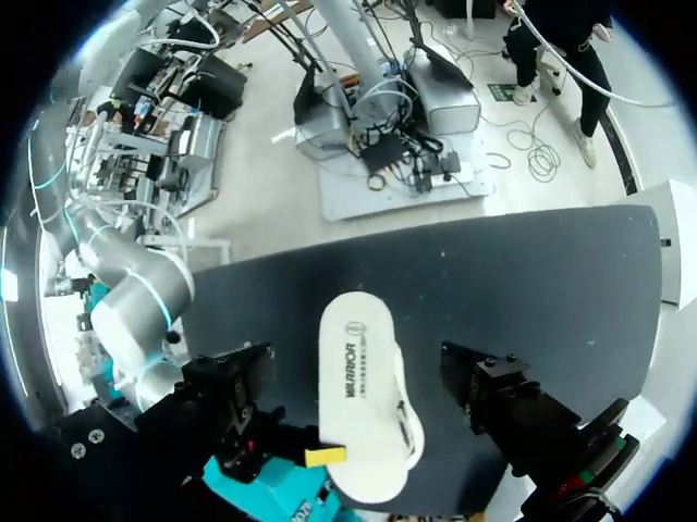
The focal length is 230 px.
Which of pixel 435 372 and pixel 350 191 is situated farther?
pixel 350 191

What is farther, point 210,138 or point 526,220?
point 210,138

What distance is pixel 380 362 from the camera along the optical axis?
0.182 meters

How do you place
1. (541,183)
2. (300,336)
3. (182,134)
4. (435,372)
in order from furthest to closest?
1. (182,134)
2. (541,183)
3. (300,336)
4. (435,372)

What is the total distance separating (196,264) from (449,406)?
1848 millimetres

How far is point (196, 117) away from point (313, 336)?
1996 millimetres

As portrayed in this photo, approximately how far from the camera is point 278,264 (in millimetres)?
379

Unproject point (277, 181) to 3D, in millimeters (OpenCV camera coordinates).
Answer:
(-468, -519, 1262)

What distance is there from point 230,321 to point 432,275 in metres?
0.405

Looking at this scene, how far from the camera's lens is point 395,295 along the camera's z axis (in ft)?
1.020

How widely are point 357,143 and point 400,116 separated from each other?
0.226m

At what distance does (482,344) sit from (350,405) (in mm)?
203

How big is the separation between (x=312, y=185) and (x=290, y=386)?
1041 mm

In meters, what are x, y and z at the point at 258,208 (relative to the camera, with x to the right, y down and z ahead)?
(-0.598, -0.367, 1.310)

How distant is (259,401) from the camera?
41.3 centimetres

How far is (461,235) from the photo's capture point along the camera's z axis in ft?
0.916

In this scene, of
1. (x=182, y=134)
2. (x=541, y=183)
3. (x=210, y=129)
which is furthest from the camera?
(x=210, y=129)

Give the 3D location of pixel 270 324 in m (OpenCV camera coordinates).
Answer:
(-0.152, 0.103, 0.388)

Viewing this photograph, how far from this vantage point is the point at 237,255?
4.516ft

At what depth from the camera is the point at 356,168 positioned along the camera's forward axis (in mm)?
1013

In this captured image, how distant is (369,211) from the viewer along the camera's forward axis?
3.291ft

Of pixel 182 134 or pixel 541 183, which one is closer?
pixel 541 183

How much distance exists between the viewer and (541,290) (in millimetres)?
239
